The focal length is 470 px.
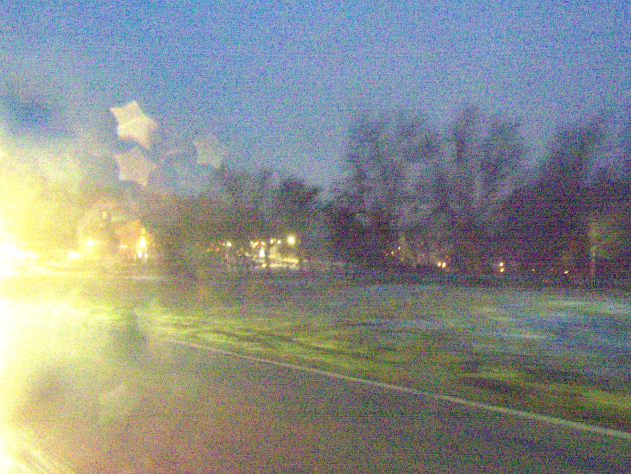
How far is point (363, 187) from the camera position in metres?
28.0

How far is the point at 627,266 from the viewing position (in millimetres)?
64147

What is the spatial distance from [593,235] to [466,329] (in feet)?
65.4

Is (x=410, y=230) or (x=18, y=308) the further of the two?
(x=410, y=230)

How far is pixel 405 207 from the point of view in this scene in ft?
87.2

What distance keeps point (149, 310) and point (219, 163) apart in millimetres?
23508

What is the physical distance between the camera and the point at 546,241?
41204 mm

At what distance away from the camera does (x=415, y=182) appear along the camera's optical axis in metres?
25.1

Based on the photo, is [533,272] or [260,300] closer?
[260,300]

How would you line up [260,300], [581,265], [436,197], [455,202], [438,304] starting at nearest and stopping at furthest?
[438,304] < [260,300] < [455,202] < [436,197] < [581,265]

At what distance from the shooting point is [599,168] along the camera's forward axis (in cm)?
2316

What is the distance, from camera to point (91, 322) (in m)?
12.4

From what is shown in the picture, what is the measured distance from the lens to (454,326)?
329 inches

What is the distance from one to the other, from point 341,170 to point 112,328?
767 inches

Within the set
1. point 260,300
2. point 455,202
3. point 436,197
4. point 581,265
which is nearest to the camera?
point 260,300

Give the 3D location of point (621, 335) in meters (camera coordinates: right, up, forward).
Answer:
(4.79, -1.49, 6.97)

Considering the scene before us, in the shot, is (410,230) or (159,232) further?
(159,232)

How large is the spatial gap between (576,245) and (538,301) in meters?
16.0

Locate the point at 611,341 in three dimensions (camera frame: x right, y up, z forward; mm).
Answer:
(4418, -1513, 6663)

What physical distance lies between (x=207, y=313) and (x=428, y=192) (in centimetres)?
2121

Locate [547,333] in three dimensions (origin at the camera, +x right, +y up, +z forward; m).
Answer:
(3.75, -1.52, 7.29)

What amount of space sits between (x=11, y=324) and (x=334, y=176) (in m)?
21.2

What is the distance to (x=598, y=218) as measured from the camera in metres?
24.1
